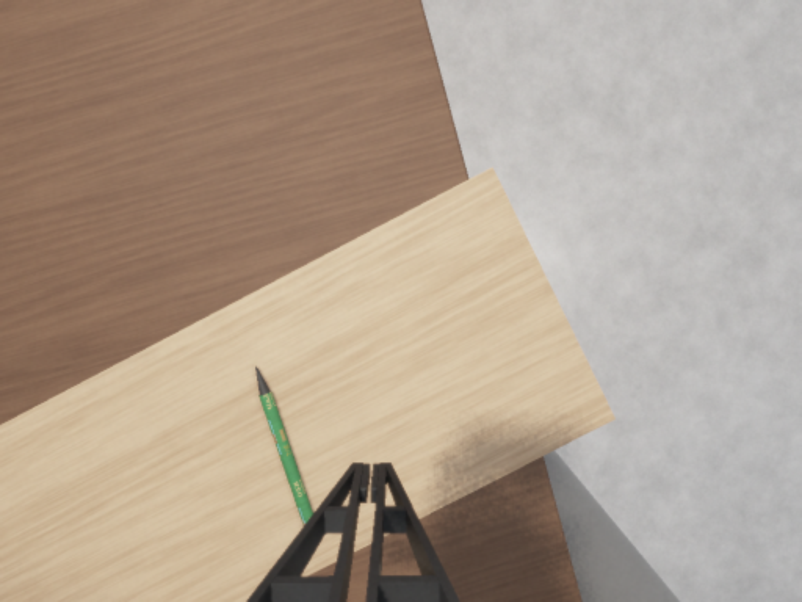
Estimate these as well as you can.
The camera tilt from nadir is 6 degrees.
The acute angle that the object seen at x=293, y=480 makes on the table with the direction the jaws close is 73 degrees.
